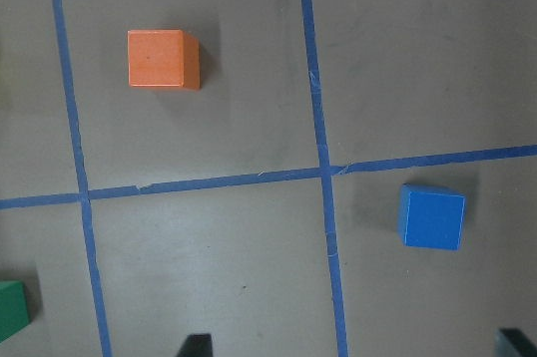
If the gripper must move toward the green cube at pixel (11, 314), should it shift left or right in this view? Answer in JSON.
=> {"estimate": "left"}
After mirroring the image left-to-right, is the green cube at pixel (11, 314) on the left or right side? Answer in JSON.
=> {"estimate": "right"}
